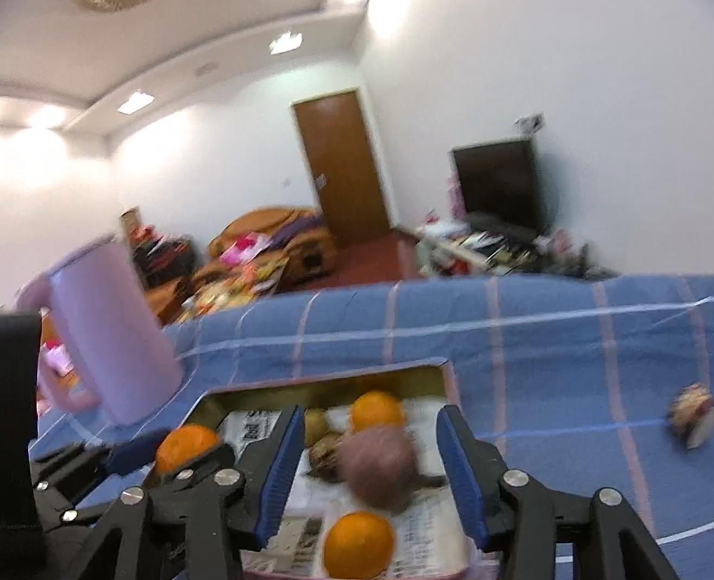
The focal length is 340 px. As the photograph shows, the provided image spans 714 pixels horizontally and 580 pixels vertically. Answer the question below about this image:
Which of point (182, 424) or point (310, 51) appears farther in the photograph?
point (310, 51)

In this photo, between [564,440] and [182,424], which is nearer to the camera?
[564,440]

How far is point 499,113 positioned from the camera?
59.48 inches

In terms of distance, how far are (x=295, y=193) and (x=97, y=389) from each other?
4.037 metres

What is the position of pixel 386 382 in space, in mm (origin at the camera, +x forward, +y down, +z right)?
(229, 65, 20)

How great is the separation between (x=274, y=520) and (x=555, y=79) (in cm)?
158.0

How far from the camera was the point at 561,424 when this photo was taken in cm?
17.9

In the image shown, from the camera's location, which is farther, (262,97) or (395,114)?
(262,97)

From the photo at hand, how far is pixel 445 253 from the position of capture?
1.995m

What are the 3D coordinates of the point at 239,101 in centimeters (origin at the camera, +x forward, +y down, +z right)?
(363.6, -246.9, -150.6)

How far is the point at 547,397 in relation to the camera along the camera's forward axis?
0.202 metres

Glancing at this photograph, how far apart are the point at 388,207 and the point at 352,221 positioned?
511 mm

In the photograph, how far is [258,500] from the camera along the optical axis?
0.067 metres

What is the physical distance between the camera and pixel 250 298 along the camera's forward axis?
1766mm

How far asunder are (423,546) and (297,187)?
4.259m

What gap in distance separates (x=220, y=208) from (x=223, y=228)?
0.259 meters

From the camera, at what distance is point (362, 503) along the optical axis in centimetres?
15.5

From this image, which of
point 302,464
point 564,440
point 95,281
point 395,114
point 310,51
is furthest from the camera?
point 310,51

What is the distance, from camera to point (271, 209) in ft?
12.652

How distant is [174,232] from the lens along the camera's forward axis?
12.743 feet

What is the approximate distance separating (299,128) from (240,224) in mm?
1443

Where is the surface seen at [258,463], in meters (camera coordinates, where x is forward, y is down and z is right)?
(0.082, 0.048, -0.028)

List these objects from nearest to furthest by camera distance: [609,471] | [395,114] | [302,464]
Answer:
[609,471], [302,464], [395,114]
